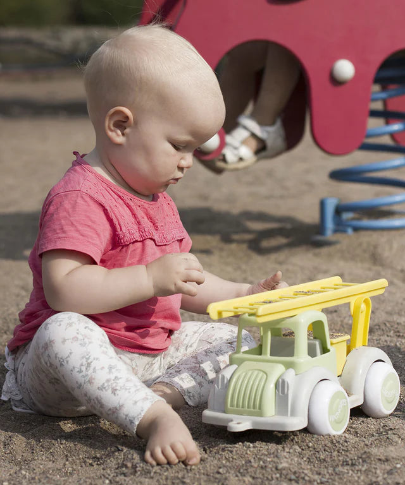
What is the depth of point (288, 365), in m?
1.561
